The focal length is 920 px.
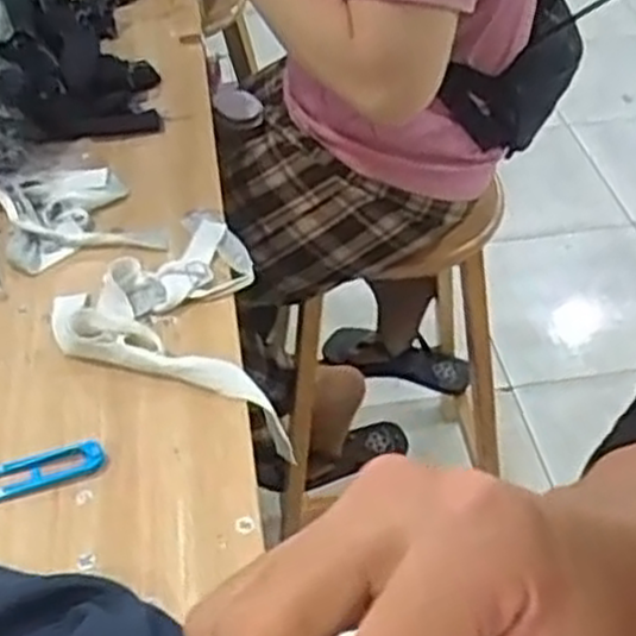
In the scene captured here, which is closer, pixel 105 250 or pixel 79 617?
pixel 79 617

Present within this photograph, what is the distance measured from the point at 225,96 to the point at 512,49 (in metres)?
0.37

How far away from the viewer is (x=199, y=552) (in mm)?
573

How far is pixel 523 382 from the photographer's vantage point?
176.1cm

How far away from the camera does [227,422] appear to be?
0.65 meters

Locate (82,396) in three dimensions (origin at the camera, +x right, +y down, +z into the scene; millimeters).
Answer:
(-170, 57, 659)

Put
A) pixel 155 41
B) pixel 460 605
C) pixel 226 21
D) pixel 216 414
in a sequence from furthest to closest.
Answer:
pixel 226 21 > pixel 155 41 > pixel 216 414 > pixel 460 605

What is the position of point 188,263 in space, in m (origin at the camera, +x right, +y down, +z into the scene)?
(-0.108, -0.046, 0.757)

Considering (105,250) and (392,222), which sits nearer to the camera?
(105,250)

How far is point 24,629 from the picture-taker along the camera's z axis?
52.0 centimetres

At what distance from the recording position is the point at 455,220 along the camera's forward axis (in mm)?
967

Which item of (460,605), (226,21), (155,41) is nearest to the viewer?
(460,605)

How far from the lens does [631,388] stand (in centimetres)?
178.7

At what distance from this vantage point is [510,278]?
1.94 metres

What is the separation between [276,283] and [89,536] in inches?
16.94

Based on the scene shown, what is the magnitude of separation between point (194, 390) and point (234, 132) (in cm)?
49.3

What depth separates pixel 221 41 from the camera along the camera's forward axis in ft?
4.74

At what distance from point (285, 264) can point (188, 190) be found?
0.13 m

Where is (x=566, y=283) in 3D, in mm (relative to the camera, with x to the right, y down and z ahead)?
(524, -74, 1956)

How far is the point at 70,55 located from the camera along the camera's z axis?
951 mm

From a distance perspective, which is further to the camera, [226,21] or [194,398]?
[226,21]

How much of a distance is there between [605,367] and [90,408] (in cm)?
134.5

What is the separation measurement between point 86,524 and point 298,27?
15.76 inches
